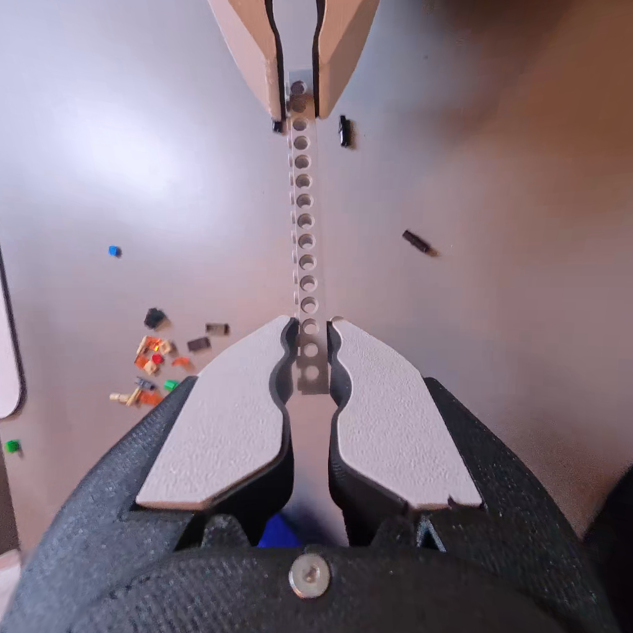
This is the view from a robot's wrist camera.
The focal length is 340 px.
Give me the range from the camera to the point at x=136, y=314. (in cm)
That's 25.5 centimeters.
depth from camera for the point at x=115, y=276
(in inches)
Maybe 10.3 inches.
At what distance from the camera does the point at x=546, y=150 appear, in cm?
Its depth is about 18.0 centimeters.
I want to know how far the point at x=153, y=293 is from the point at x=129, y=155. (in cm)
I get 10.1 centimeters.
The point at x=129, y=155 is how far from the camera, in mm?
Somewhere near 256 millimeters.
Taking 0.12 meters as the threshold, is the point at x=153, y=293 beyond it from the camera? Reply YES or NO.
YES
